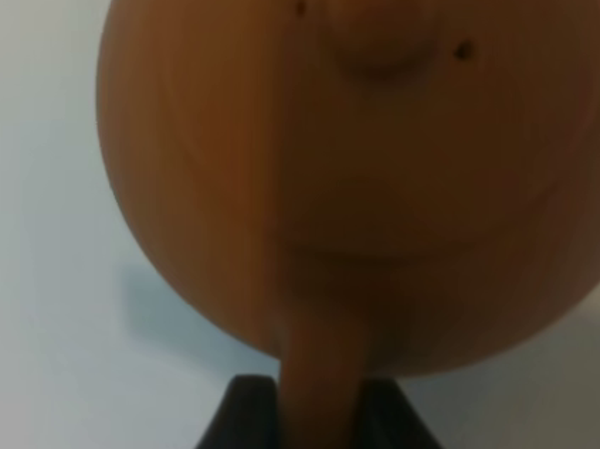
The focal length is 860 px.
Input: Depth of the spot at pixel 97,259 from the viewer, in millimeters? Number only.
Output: 304
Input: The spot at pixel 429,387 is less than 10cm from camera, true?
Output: no
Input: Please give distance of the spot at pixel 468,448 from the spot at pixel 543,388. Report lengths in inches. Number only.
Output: 1.2
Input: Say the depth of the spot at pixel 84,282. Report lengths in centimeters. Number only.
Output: 31.1
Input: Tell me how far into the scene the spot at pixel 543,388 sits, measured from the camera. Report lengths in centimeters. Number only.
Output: 21.4
